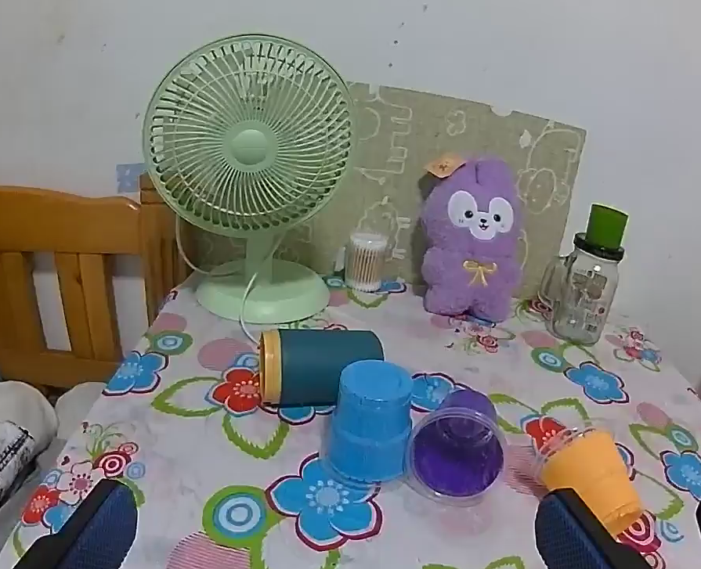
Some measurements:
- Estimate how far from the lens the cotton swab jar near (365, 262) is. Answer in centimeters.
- roughly 67.5 centimetres
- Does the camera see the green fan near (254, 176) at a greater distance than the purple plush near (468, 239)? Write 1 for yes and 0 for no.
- 0
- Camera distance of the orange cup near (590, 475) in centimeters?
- roughly 30.0 centimetres
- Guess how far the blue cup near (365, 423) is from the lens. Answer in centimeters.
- roughly 32.5 centimetres
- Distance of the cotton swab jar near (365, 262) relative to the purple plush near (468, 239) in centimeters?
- roughly 14.9 centimetres
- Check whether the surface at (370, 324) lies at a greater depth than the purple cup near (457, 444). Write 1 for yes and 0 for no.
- 1
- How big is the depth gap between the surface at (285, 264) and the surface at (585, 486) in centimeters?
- roughly 38.1 centimetres
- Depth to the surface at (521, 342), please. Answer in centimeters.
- roughly 59.5 centimetres
